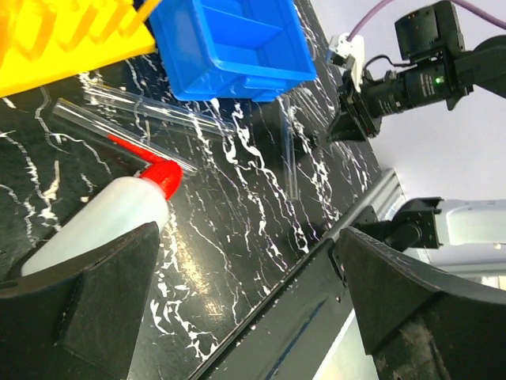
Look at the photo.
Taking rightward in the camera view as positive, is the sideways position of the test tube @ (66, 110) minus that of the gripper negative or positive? negative
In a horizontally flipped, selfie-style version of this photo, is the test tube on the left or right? right
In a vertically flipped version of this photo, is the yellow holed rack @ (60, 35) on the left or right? left
